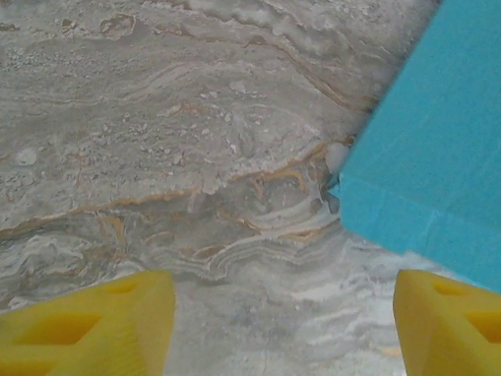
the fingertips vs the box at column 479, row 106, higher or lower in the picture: lower
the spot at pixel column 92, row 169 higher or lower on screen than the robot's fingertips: higher
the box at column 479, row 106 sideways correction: right 98 mm
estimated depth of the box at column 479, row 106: 192 mm
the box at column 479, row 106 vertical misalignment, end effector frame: up 7 mm
